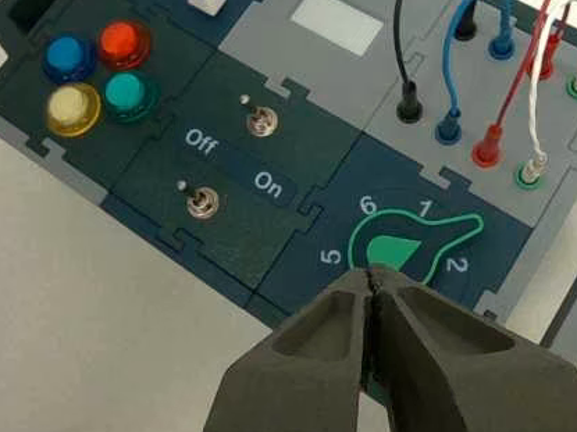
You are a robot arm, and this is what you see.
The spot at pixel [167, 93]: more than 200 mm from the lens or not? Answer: yes
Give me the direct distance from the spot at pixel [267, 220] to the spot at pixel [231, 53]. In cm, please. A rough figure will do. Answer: ~10 cm
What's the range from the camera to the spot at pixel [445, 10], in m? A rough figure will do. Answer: ~0.31 m
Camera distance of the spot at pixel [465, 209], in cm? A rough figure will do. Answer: ~29 cm
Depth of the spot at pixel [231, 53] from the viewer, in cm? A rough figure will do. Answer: ~33 cm
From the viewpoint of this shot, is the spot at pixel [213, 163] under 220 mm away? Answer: no
